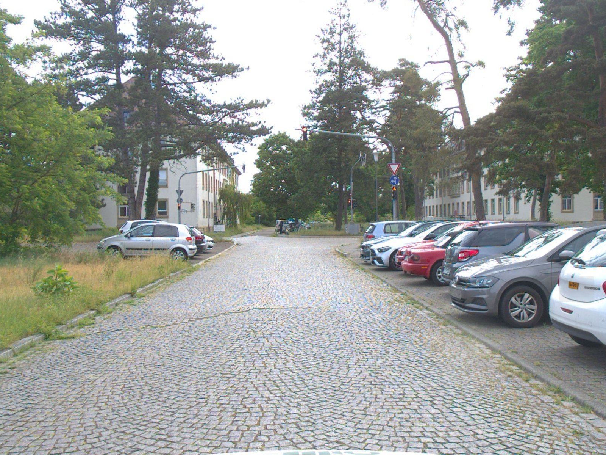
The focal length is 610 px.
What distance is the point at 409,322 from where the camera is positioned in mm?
9259

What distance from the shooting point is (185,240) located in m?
23.6

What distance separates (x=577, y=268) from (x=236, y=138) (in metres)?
39.9

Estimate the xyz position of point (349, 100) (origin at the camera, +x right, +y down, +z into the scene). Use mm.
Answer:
(4790, -12441, 62837)

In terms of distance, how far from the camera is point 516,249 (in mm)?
10560

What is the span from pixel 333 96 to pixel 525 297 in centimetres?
5695

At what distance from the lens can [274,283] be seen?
49.2 ft

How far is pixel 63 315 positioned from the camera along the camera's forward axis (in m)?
9.70

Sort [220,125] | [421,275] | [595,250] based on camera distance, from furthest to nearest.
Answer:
1. [220,125]
2. [421,275]
3. [595,250]

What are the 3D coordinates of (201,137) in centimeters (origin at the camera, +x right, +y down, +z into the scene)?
(-702, -594, 4217)

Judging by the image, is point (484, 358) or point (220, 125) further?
point (220, 125)

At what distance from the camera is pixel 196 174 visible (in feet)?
238

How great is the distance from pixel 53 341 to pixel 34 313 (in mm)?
1254

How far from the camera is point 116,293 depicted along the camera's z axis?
12879 mm

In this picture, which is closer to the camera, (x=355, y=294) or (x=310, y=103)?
(x=355, y=294)

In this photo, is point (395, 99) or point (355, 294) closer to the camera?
point (355, 294)

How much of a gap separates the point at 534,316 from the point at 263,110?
38.4 m

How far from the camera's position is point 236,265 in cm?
2155

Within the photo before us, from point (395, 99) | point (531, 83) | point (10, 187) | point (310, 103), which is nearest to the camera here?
point (10, 187)

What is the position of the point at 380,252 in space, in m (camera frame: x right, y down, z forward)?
(2.46, 0.75, 19.37)

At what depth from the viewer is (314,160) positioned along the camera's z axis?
6515cm

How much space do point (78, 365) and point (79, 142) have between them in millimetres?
16276

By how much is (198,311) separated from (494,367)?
5.58m
